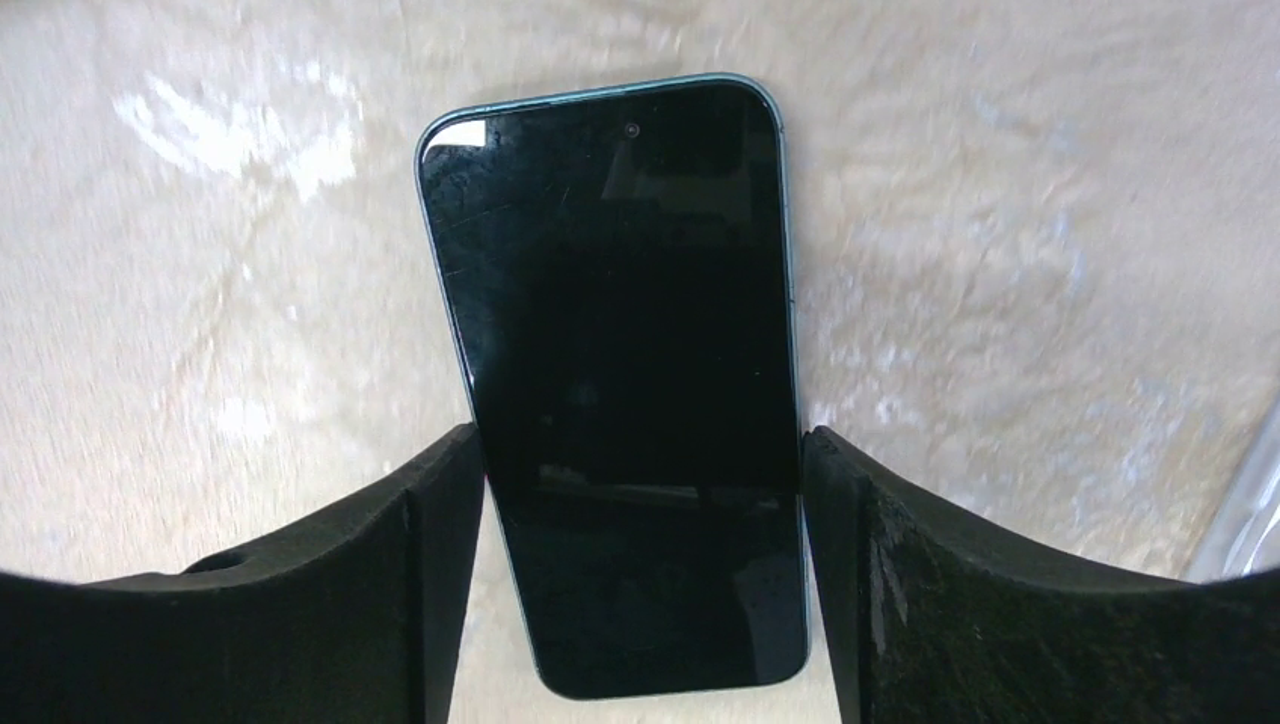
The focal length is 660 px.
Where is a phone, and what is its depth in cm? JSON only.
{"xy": [601, 192], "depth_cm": 12.4}
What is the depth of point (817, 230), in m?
0.140
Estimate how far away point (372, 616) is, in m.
0.086
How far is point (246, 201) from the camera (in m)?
0.133
